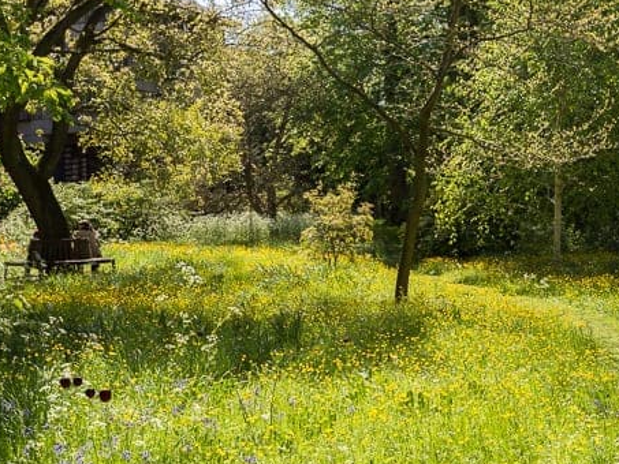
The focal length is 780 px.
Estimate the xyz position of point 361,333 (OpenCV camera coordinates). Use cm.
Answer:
(70, 135, 1055)

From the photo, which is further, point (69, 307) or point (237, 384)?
point (69, 307)

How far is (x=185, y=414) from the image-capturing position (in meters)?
7.02

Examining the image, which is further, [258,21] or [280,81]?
[280,81]

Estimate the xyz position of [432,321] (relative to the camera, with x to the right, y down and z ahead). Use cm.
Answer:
(179, 130, 1133)

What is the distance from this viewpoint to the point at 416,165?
42.8 ft

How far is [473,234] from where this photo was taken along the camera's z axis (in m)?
23.9

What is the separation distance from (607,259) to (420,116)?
10167mm

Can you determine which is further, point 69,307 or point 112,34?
point 112,34

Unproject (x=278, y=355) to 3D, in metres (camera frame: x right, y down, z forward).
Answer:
(-0.34, 1.41, 9.20)

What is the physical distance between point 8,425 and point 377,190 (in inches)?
904

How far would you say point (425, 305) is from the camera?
502 inches

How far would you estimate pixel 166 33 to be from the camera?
17103 mm

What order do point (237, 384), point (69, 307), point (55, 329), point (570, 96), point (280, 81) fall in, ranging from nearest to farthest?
point (237, 384)
point (55, 329)
point (69, 307)
point (570, 96)
point (280, 81)

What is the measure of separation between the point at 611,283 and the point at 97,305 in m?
11.3

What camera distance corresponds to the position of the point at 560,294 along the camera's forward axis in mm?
16929

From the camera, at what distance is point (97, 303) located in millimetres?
12249

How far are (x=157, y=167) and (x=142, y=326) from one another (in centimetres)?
1671

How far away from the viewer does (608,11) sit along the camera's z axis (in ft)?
69.2

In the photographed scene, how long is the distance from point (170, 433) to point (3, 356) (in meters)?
3.14

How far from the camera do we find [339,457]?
6.11 meters

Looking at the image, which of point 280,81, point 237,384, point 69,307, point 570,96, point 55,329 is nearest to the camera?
point 237,384

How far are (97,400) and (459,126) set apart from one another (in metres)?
15.9
